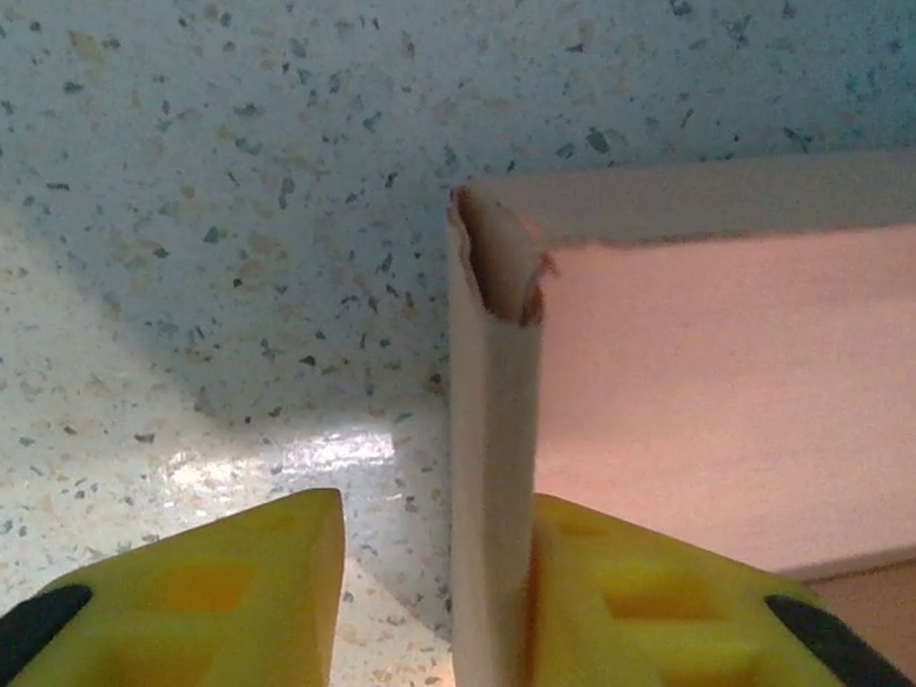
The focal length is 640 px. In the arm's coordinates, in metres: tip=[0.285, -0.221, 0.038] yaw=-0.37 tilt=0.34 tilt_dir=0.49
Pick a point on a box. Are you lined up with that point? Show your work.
Box: pixel (698, 349)
Spot straight below the gripper: (394, 445)
Gap right in the image ≈ 0.058 m
Gap up in the image ≈ 0.017 m
Image right, in the arm's axes = (cos(yaw), sin(yaw)) = (cos(-0.37), sin(-0.37)) = (0.932, -0.362)
Image up, in the arm's axes = (-sin(yaw), cos(yaw)) = (0.362, 0.932)
Move = gap right · image right + gap up · image up = 0.058 · (0.932, -0.362) + 0.017 · (0.362, 0.932) = (0.060, -0.005) m
Goal = tip + move = (0.285, -0.221) + (0.060, -0.005) = (0.345, -0.226) m
Distance to move = √(0.060² + (-0.005)²) = 0.060 m
Lined up (within 0.02 m)? 0.060 ≥ 0.02, so no
